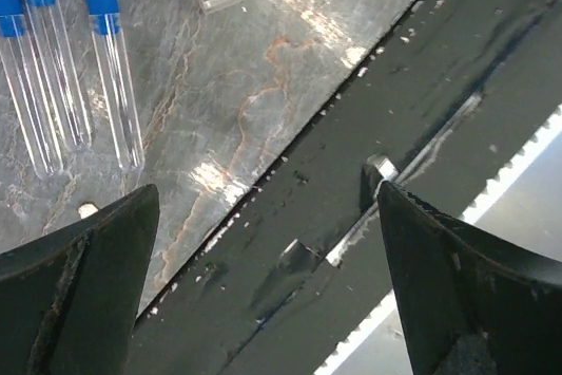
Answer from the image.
Query: To approach the tube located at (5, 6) from its side facing toward the gripper, should you come in from the left or right, in the camera's view?
Result: right
Query: To keep clear of the tube, which way should the gripper head, left or right, from the camera's view?
Result: right
